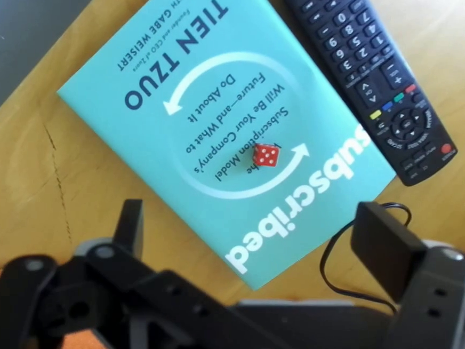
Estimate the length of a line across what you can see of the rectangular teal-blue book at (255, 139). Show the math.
Actual size ~ 23.4 cm
Edges: (134, 16), (341, 226)
Apparent size = sqrt((341 - 134)**2 + (226 - 16)**2) = 295 px
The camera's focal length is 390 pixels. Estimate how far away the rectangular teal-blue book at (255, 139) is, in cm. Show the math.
Distance from the camera = focal length * actual size / apparent size = 390 * 23.4 / 295 = 30.9 cm
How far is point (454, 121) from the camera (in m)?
0.343
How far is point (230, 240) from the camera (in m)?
0.331
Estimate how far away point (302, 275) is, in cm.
37.7
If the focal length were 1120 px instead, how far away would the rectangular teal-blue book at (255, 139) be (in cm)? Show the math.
Distance from the camera = focal length * actual size / apparent size = 1120 * 23.4 / 295 = 88.8 cm
